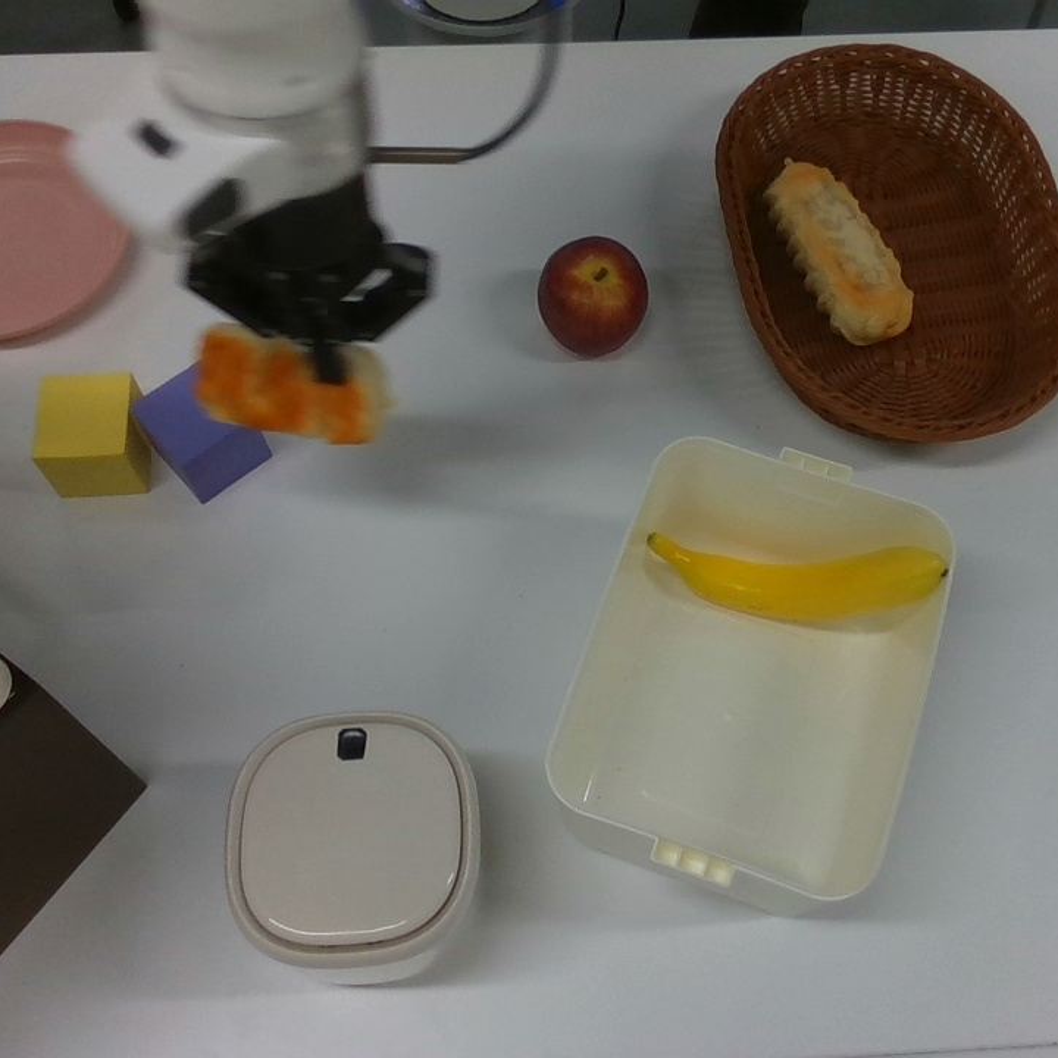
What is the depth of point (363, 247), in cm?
64.1
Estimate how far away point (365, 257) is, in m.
0.647
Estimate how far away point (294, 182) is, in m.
0.561
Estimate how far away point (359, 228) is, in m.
0.624
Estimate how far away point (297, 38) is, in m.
0.506
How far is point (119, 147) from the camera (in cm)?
53.7
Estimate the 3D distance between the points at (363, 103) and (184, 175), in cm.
8.7
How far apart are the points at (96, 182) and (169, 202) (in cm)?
3.4
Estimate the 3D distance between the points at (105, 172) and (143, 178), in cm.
1.8
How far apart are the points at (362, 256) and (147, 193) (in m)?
0.134
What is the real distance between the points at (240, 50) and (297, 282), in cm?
17.3
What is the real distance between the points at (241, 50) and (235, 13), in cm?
2.0
